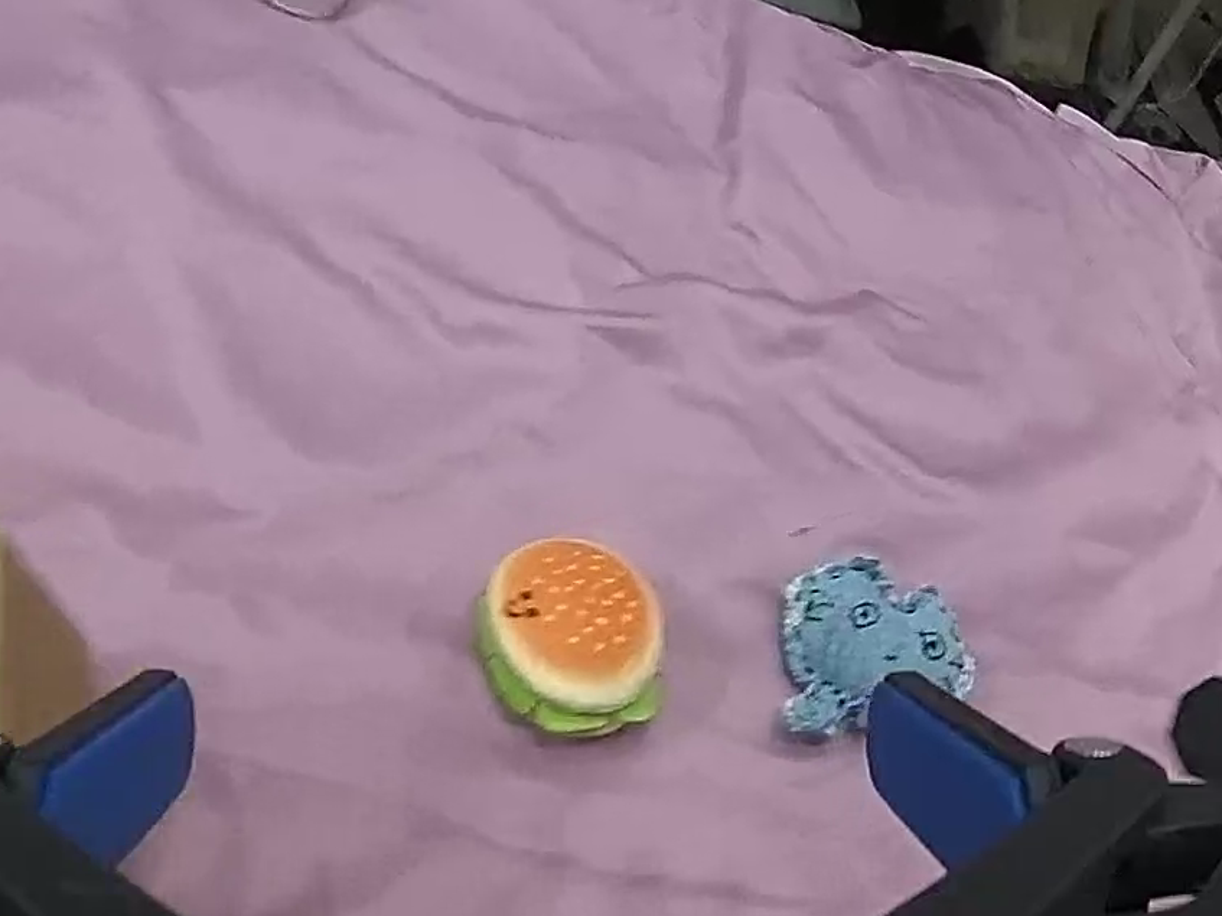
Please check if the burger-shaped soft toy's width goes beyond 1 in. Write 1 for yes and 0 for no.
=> 1
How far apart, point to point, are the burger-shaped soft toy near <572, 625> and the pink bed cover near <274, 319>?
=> 6.2 in
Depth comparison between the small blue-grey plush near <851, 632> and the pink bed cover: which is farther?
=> the pink bed cover
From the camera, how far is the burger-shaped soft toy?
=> 11.7 in
